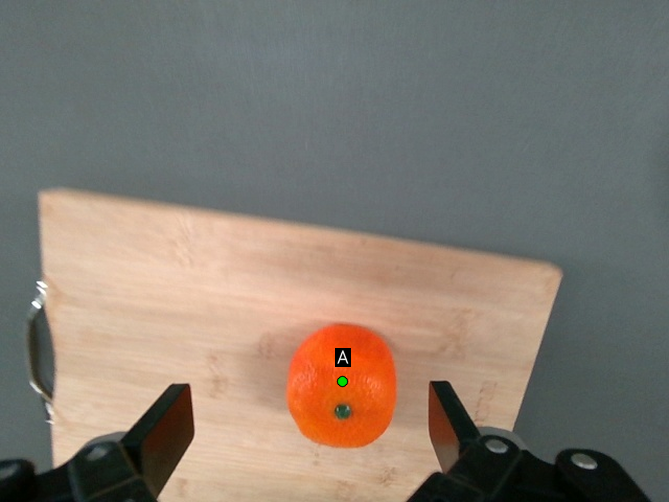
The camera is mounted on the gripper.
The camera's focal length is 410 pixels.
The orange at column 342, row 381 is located 2.4 in from the end effector's fingertips.
